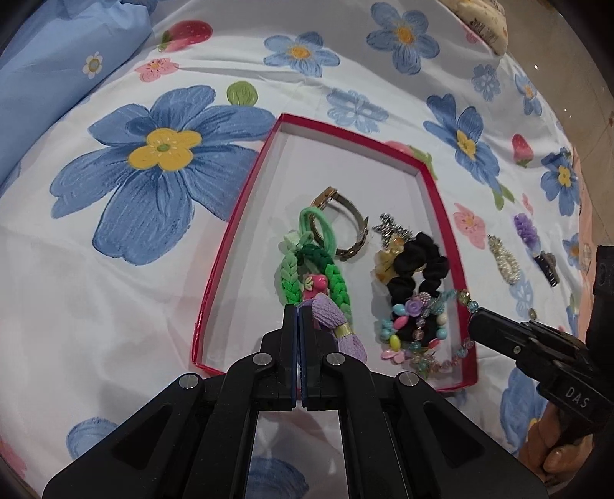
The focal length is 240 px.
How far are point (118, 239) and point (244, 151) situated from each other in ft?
0.507

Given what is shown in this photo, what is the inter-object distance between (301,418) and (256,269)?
0.108m

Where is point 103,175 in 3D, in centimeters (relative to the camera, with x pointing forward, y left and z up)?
(17.3, 19.8, 7.9)

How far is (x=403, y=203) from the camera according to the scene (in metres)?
0.261

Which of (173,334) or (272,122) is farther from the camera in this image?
(272,122)

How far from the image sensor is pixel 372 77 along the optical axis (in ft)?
1.190

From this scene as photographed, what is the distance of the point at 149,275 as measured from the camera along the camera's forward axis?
145mm

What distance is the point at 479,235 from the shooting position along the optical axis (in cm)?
27.1

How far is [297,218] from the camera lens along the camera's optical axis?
20.7cm

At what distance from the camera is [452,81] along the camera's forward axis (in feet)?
1.152

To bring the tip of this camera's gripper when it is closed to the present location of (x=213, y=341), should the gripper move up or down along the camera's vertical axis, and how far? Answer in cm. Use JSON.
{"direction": "down", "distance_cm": 2.2}

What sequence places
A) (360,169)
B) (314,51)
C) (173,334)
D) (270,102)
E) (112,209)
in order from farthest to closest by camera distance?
(314,51)
(270,102)
(360,169)
(112,209)
(173,334)

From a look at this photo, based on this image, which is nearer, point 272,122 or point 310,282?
point 310,282

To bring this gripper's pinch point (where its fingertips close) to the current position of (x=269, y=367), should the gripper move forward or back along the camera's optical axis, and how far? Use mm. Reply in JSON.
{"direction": "back", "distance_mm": 57}

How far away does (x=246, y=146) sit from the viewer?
0.778 ft

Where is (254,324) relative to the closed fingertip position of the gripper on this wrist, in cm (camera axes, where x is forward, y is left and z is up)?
(2.0, 2.8, -1.3)

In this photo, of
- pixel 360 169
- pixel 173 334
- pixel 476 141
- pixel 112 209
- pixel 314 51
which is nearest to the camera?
pixel 173 334

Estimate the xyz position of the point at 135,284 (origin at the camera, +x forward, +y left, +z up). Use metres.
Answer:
(0.136, 0.111, -0.022)

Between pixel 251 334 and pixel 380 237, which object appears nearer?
pixel 251 334

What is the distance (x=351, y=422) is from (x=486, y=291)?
0.277 meters

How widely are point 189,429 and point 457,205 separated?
15.11 inches

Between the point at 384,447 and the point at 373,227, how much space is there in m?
0.206

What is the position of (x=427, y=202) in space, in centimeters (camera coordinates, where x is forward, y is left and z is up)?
(26.5, -16.8, 6.4)

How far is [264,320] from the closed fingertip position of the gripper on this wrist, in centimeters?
3.4

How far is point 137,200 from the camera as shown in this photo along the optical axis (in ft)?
0.574

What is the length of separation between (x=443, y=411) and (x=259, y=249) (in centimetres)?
16.0

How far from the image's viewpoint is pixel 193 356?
11.0 cm
